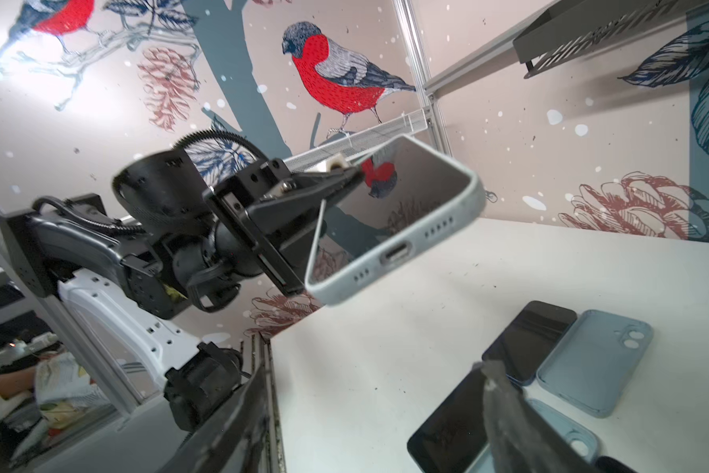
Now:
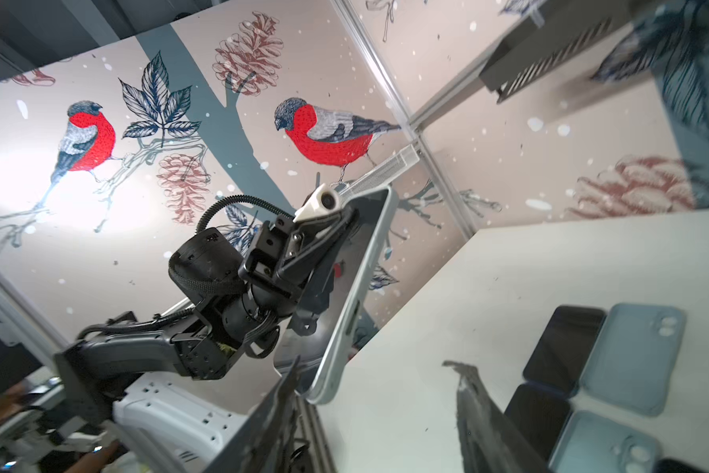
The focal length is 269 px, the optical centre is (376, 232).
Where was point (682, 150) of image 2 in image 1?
[692, 176]
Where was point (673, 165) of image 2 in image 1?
[678, 190]
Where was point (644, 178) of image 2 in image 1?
[646, 198]
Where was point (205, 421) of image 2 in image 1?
[150, 330]
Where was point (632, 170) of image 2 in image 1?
[637, 187]
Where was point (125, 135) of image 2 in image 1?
[107, 7]
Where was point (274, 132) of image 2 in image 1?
[280, 55]
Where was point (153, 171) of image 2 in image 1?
[134, 59]
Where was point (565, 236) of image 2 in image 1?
[553, 239]
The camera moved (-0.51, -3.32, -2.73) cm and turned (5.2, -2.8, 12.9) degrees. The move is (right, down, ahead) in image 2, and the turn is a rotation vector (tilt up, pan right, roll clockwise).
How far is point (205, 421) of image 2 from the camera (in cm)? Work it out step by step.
In image 1: (150, 330)
Lens distortion: small, but non-square pixels can throw off triangulation
Depth ≈ 38.9 cm
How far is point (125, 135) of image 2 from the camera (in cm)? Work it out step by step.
In image 1: (107, 7)
Lens distortion: small, but non-square pixels can throw off triangulation
Depth ≈ 62.9 cm
